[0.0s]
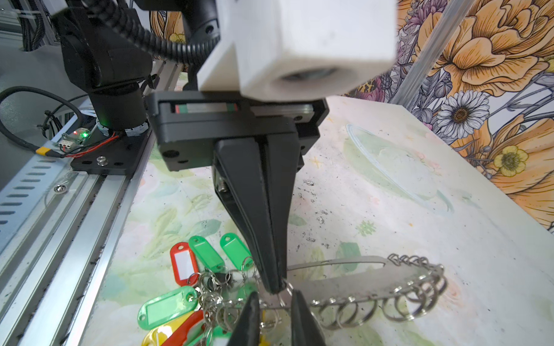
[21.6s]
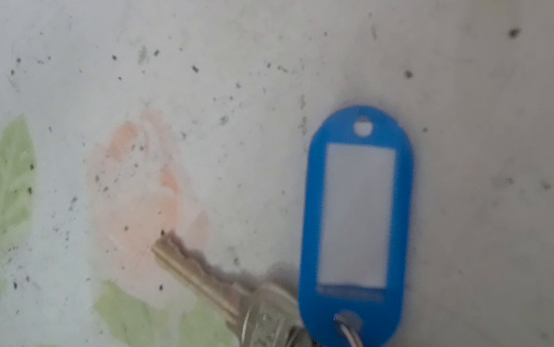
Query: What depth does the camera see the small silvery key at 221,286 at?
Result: approx. 0.120 m
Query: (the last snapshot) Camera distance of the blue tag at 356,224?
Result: approx. 0.095 m
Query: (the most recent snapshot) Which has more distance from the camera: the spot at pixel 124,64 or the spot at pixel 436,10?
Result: the spot at pixel 124,64
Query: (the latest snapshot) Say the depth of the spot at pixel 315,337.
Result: approx. 0.103 m
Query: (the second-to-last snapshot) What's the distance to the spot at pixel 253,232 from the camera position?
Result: approx. 0.105 m
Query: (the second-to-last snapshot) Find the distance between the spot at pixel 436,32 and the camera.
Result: approx. 0.638 m
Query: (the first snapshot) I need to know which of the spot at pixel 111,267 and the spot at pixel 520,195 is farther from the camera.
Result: the spot at pixel 520,195
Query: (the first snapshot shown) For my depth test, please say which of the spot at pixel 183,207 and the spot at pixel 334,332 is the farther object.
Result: the spot at pixel 183,207
